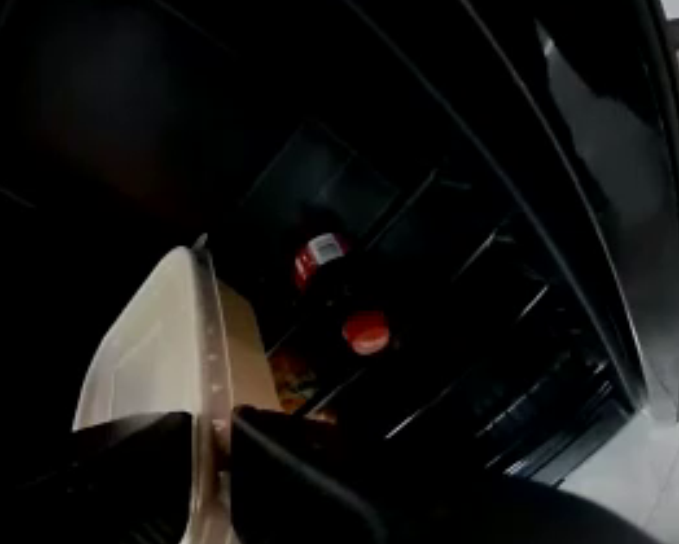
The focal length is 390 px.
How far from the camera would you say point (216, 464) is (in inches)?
4.08

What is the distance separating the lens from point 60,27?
292 millimetres

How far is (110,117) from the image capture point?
0.367 metres

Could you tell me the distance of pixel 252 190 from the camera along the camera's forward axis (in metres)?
0.477

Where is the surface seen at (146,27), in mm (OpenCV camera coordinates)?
(-190, -260, 330)

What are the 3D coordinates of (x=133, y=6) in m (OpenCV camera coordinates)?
(-0.198, -0.278, 0.312)

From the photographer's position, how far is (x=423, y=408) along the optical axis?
0.468 metres

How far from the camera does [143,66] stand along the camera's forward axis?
1.152 ft

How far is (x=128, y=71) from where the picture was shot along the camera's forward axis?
348 mm

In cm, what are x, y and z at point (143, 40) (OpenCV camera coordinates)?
(-19.5, -24.8, 33.6)

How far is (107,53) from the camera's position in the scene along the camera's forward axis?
32.8 centimetres

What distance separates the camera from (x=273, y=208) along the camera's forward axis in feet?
1.639
